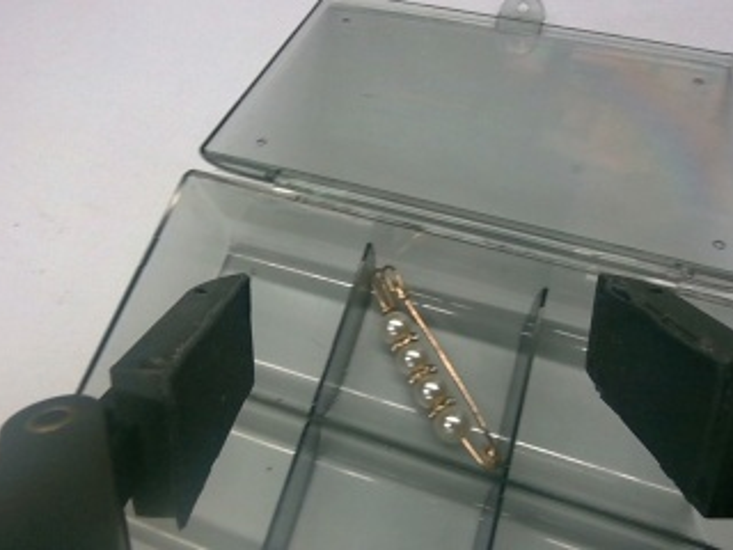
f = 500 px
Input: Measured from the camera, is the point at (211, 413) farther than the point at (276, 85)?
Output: no
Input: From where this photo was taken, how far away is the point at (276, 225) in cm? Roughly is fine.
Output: 18 cm
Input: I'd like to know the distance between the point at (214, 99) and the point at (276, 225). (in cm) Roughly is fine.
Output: 9 cm
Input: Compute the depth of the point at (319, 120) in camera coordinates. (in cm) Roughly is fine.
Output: 19 cm
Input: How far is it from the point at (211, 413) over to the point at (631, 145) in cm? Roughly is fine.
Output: 18 cm
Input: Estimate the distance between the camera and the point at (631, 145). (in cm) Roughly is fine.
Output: 19 cm
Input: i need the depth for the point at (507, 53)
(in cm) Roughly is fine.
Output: 21 cm
